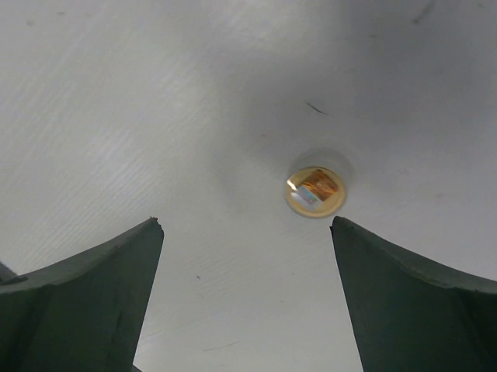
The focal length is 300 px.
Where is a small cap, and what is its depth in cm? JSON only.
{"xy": [314, 190], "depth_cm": 19.0}
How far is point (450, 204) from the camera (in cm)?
19.1
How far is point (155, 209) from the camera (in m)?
0.239
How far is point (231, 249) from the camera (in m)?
0.244
